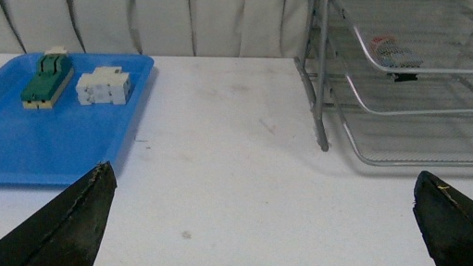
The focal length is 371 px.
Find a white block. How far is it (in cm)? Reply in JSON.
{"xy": [103, 87], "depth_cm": 58.0}
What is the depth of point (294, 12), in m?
0.685
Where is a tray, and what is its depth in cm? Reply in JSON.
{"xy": [13, 141], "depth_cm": 52.2}
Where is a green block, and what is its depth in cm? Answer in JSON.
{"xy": [45, 85], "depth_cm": 58.5}
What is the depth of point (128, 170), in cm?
47.6
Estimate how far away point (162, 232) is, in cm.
39.5
